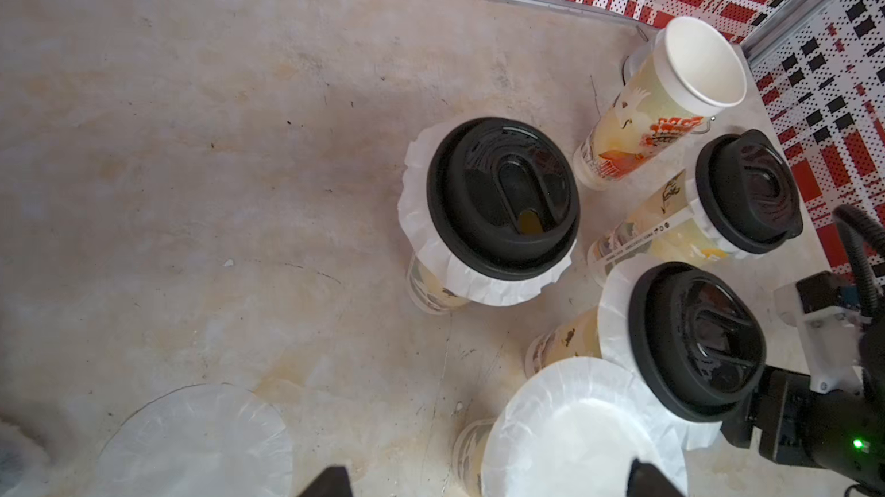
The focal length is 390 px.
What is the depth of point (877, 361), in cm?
22.0
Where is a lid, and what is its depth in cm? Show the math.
Position in the image: (502, 189)
Edges: (503, 119), (503, 279)
Apparent size = 279 − 119 = 160 px
True size ≈ 8.1 cm
Distance = focal length × true size ÷ apparent size = 390 × 8.1 ÷ 160 = 19.7 cm
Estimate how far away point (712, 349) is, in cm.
21.5
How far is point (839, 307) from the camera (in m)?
0.311
